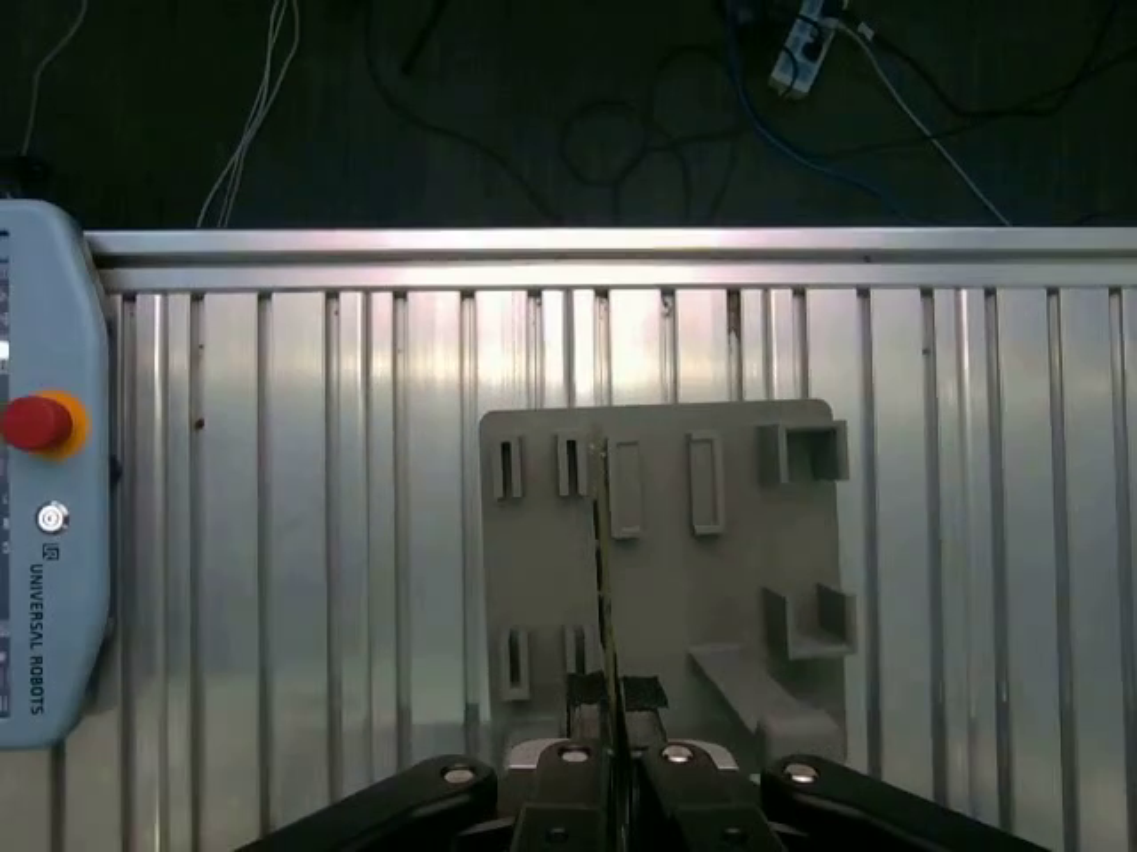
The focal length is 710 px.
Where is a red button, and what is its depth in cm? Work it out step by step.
Position in the image: (38, 425)
Edge pixels: (36, 396), (36, 449)
Span in the image = 449 - 396 = 53 px
True span ≈ 2.7 cm
Depth = focal length * true span / span in the image = 710 * 2.7 / 53 = 36.2 cm
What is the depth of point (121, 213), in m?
1.248
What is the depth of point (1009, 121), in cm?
129.8
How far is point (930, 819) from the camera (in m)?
0.093
